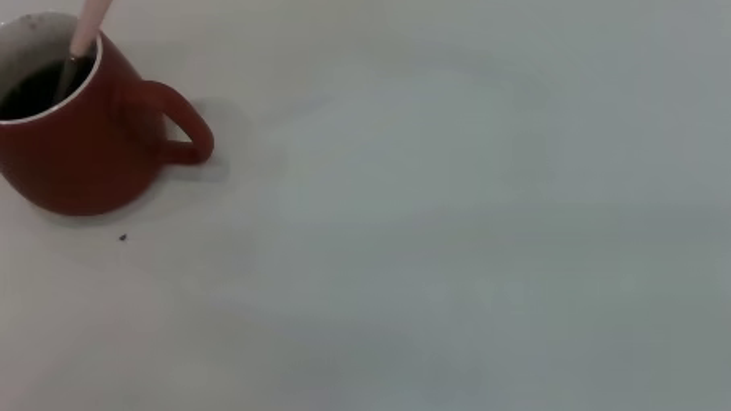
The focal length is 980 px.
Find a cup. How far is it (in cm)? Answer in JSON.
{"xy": [71, 149], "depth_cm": 52.6}
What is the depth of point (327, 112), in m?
0.608
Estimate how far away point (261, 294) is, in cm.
54.7
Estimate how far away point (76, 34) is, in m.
0.535
